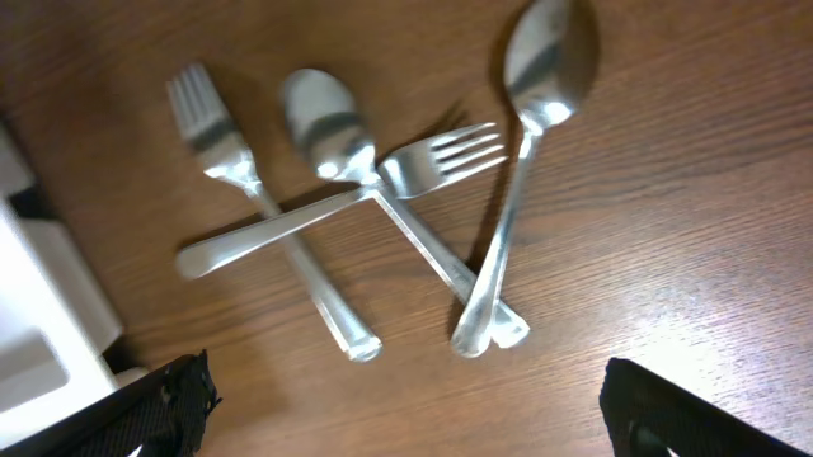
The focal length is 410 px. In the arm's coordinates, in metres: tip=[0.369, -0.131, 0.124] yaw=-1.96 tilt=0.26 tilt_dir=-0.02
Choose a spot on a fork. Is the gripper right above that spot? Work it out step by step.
Fork: at (430, 164)
Going straight down, the gripper lands at: (428, 246)
Offset right in the picture ≈ 0.000 m
Offset up in the picture ≈ 0.044 m
Picture right, in the arm's axes = (cos(yaw), sin(yaw)) = (cos(-1.96), sin(-1.96)) = (-0.379, -0.925)
Picture up, in the arm's axes = (-sin(yaw), cos(yaw)) = (0.925, -0.379)
Move = offset right · picture right + offset up · picture up = 0.000 · (-0.379, -0.925) + 0.044 · (0.925, -0.379) = (0.041, -0.017) m
Target = tip + move = (0.369, -0.131) + (0.041, -0.017) = (0.410, -0.148) m
Length of the move = √(0.041² + (-0.017)²) = 0.044 m
Lined up (within 0.02 m)? 0.044 ≥ 0.02, so no
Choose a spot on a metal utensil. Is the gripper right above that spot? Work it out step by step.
Metal utensil: at (551, 61)
Going straight down, the gripper lands at: (428, 246)
Offset right in the picture ≈ 0.057 m
Offset up in the picture ≈ 0.094 m
Picture right, in the arm's axes = (cos(yaw), sin(yaw)) = (cos(-1.96), sin(-1.96)) = (-0.379, -0.925)
Picture up, in the arm's axes = (-sin(yaw), cos(yaw)) = (0.925, -0.379)
Move = offset right · picture right + offset up · picture up = 0.057 · (-0.379, -0.925) + 0.094 · (0.925, -0.379) = (0.065, -0.088) m
Target = tip + move = (0.369, -0.131) + (0.065, -0.088) = (0.434, -0.219) m
Length of the move = √(0.065² + (-0.088)²) = 0.109 m
Lined up (within 0.02 m)? 0.109 ≥ 0.02, so no
